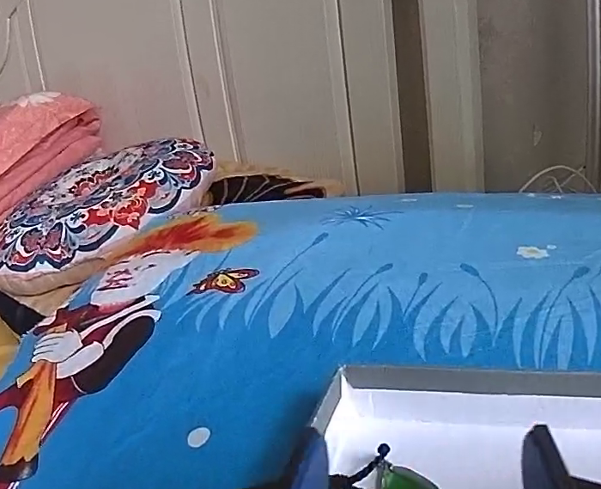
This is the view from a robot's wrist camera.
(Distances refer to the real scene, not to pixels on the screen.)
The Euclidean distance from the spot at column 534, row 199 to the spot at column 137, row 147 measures 64.0 centimetres.
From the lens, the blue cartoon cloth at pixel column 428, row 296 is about 31.5 centimetres away.
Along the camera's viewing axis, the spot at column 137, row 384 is 29.6 centimetres out.
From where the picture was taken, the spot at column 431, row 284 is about 32.4 centimetres away.
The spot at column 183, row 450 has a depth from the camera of 24.3 centimetres.
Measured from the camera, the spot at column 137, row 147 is 83.0 centimetres away.
